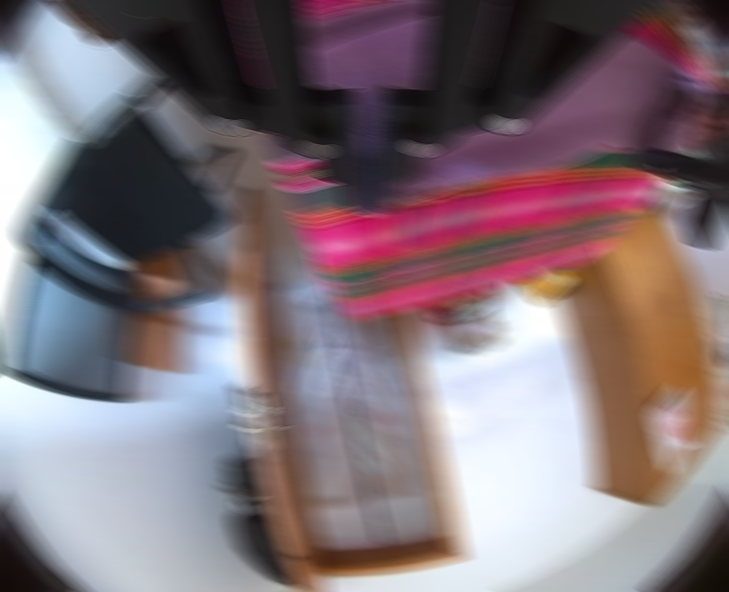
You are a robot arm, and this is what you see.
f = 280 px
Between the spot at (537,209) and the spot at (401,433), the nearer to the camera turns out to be the spot at (537,209).
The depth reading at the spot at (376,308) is 0.649 m.
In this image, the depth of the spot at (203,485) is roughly 0.781 m.
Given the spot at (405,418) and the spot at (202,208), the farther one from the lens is the spot at (405,418).
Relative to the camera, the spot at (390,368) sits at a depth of 1.712 m.
